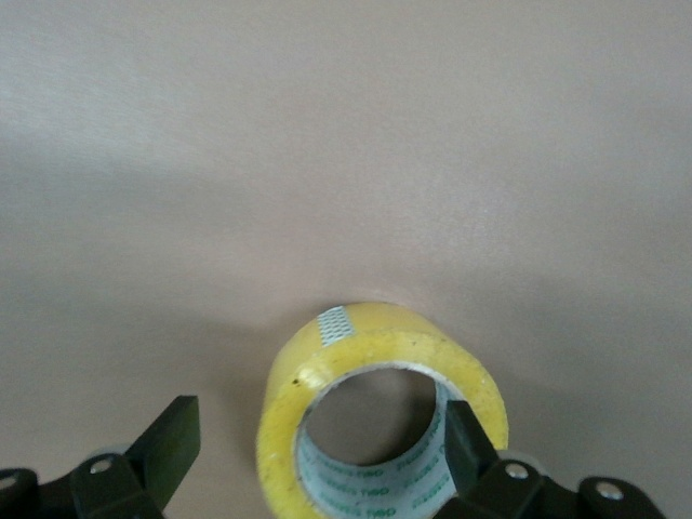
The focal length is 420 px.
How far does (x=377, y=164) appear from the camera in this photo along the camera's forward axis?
20.6 cm

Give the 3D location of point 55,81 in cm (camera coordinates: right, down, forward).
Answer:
(-13.1, -8.1, 18.5)

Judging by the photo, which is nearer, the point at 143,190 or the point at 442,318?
the point at 143,190

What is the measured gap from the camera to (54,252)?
194 mm

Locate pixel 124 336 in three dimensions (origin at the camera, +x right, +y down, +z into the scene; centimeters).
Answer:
(-10.9, 3.5, 20.3)

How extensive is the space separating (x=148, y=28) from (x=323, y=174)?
10.1 centimetres

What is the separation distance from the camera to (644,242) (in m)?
0.228

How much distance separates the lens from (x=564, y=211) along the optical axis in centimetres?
22.0

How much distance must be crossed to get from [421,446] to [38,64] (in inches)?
10.21

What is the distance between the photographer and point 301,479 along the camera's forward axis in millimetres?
181

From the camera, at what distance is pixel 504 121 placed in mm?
210

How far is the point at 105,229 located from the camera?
195mm

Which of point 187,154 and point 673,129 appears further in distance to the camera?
point 673,129

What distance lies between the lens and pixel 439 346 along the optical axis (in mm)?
174

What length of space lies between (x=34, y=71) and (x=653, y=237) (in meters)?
0.318

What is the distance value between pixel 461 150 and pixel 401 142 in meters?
0.031

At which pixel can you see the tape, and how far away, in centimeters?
(324,374), 17.1 centimeters

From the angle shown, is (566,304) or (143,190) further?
(566,304)
